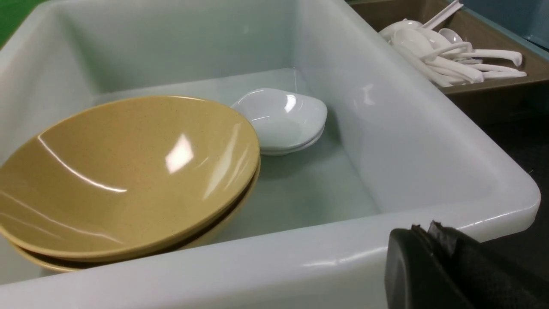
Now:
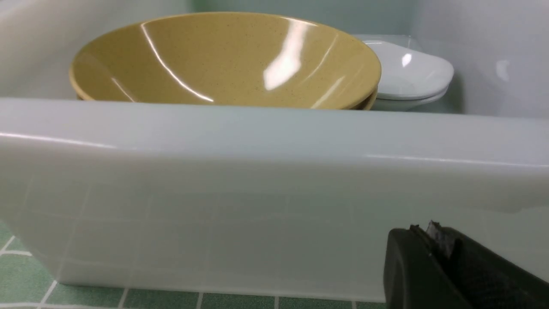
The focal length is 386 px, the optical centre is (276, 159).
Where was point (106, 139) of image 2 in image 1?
out of view
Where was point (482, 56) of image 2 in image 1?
[344, 99]
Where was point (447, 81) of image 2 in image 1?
[323, 122]
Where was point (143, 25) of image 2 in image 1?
[40, 136]
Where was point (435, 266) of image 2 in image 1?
on the gripper
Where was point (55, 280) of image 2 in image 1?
out of view
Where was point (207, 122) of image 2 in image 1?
[118, 285]
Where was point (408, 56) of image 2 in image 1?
[289, 98]
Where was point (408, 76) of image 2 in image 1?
[293, 118]
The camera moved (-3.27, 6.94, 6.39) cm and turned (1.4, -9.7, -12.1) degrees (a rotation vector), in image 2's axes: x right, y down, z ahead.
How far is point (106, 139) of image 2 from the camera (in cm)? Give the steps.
Match in image 1: out of view, so can't triangulate
Estimated depth ≈ 14.2 cm
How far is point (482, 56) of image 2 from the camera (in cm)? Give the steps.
Match in image 1: (344, 99)
Lens distortion: small
With the camera's turn undone = (344, 99) rotated by (-1.4, 9.7, 12.1) degrees = (424, 129)
Parallax in y = 129 − 56 = 73 px
Pixels from centre = 129 − 159 = -30 px
Depth = (focal length × move down − pixels from centre × move ahead) / parallax = (386 × 6.94 − (-30) × 6.39) / 73 = (2678.84 − (-191.7)) / 73 = 2870.54 / 73 = 39.3 cm
